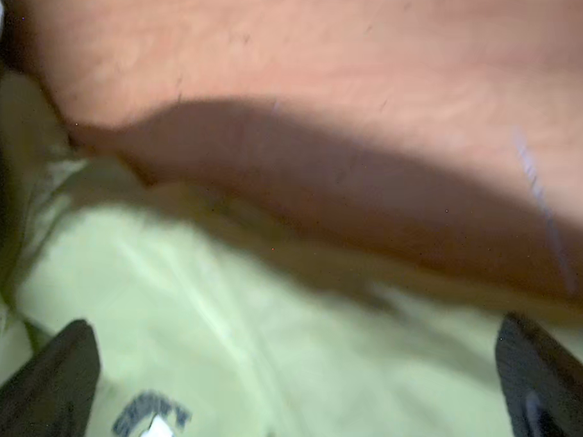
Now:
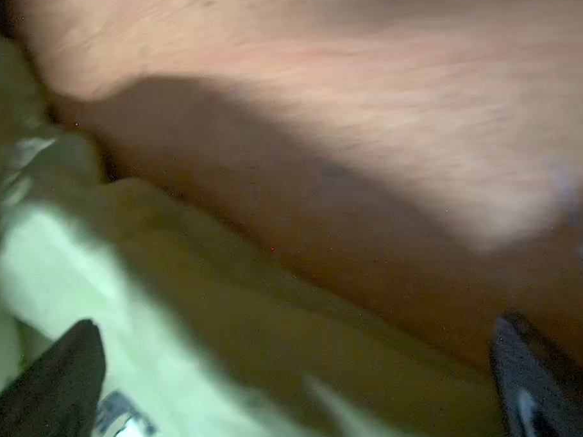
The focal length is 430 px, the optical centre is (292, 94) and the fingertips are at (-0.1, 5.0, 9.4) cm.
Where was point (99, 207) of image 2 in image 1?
[164, 199]
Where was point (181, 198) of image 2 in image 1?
[224, 193]
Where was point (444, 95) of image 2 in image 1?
[438, 95]
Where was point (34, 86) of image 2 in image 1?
[55, 118]
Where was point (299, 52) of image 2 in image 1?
[327, 73]
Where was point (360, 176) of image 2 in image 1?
[379, 159]
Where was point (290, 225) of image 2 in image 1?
[319, 205]
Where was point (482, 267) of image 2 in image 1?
[471, 211]
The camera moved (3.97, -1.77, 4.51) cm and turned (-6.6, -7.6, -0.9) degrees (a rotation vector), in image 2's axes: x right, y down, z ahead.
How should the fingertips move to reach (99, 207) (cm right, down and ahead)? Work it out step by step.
Match in image 1: (164, 199)
Lens distortion: small
Without the rotation = (164, 199) rotated by (6.6, 7.6, 0.9) degrees = (225, 144)
Disparity in x = 225 - 99 = 126 px
Pixels from centre = 225 - 292 = -67 px
Depth = (focal length * move right - pixels from centre * move ahead) / disparity = (430 * 3.97 - (-67) * 4.51) / 126 = (1707.1 - (-302.17)) / 126 = 2009.27 / 126 = 15.9 cm
Right of the camera ~ -7.2 cm
Down from the camera ~ 4.0 cm
From the fingertips = (right, down, depth) - fingertips = (-7.2, 4.0, 15.9) - (-0.1, 5.0, 9.4) = (-7.1, -1.0, 6.5) cm
Would the fingertips close on that exact spot? no
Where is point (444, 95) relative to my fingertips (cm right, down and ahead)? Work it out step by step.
Match in image 1: (438, 95)
Lens distortion: small
Without the rotation = (438, 95) rotated by (6.6, 7.6, 0.9) degrees = (507, 47)
Disparity in x = 507 - 444 = 63 px
Pixels from centre = 507 - 292 = 215 px
Depth = (focal length * move right - pixels from centre * move ahead) / disparity = (430 * 3.97 - 215 * 4.51) / 63 = (1707.1 - 969.65) / 63 = 737.45 / 63 = 11.7 cm
Right of the camera = (x - centre x) * depth / focal length = (444 - 292) * 11.7 / 430 = 4.1 cm
Down from the camera = (y - centre y) * depth / focal length = (95 - 94) * 11.7 / 430 = 0.0 cm
From the fingertips = (right, down, depth) - fingertips = (4.1, 0.0, 11.7) - (-0.1, 5.0, 9.4) = (4.2, -5.0, 2.3) cm
Would the fingertips close on that exact spot? no
